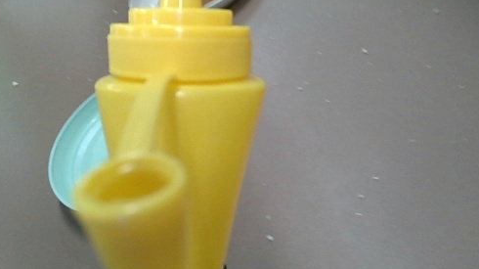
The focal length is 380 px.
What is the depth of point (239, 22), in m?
0.50
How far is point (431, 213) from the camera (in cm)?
26.4
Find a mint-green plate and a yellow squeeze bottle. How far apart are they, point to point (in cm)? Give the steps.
Mint-green plate: at (78, 152), depth ≈ 42.2 cm
Yellow squeeze bottle: at (180, 96), depth ≈ 7.9 cm
Difference across the image ≈ 14.5 cm
Depth difference = 42.2 - 7.9 = 34.3 cm
Straight-line distance = sqrt(difference across the image^2 + depth difference^2) = sqrt(14.5^2 + 34.3^2) = 37.2 cm
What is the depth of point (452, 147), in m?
0.29
